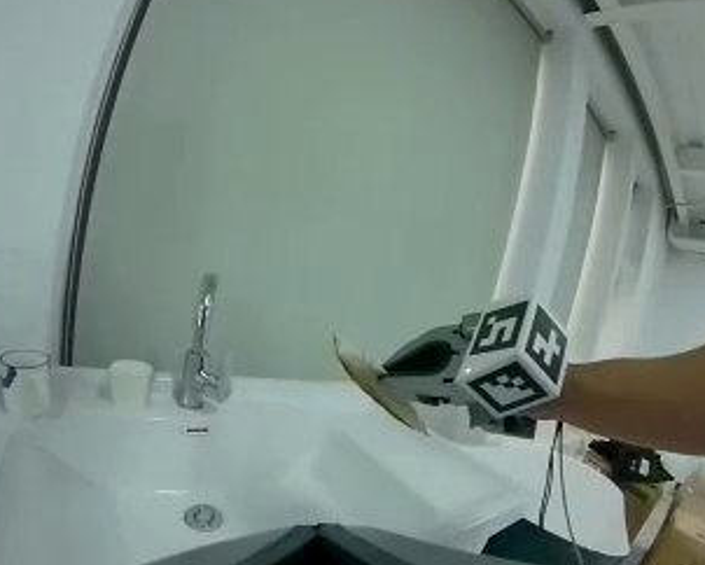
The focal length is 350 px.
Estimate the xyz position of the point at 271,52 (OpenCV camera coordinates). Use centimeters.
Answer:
(-18.7, -59.0, 82.7)

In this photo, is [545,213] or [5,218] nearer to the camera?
[5,218]

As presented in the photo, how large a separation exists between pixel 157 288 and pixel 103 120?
1.269 ft

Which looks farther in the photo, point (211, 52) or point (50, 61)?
point (211, 52)

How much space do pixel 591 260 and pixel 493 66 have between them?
1.48 meters

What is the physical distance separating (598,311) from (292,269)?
2116 millimetres

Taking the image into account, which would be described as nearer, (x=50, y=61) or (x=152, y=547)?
(x=152, y=547)

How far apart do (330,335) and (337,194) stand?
0.41 m

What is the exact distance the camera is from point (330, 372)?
1069 mm

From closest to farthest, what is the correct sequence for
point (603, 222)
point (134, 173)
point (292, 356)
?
1. point (134, 173)
2. point (292, 356)
3. point (603, 222)

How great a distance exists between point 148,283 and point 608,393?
0.82 metres

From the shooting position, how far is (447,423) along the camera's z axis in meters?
1.53

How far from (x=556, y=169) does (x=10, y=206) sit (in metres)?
1.85

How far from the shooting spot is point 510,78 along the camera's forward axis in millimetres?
1466

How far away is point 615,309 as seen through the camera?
2706 mm

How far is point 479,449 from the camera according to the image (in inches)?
55.73

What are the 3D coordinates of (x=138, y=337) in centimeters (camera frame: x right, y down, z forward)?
(-48.7, 11.3, 71.1)

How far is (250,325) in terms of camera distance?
887 mm

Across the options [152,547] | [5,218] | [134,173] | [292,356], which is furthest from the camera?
[292,356]

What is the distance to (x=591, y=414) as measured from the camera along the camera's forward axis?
29.1 cm

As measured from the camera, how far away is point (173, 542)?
396 millimetres

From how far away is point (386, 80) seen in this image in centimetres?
105.5

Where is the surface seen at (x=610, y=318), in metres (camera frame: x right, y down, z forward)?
(2.204, 0.233, 2.714)
